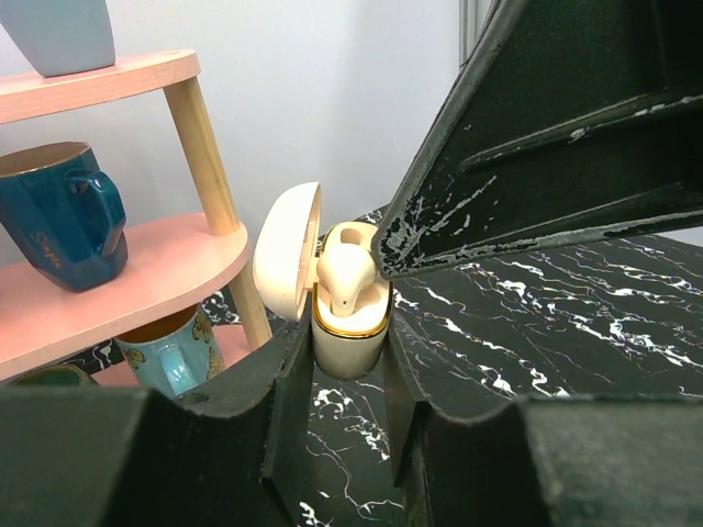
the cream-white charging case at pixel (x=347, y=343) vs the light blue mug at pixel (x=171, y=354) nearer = cream-white charging case
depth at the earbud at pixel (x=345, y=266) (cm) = 11.6
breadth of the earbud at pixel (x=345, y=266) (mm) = 15
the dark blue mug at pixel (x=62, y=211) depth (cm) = 32.4
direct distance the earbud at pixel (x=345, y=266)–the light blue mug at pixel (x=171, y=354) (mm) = 321
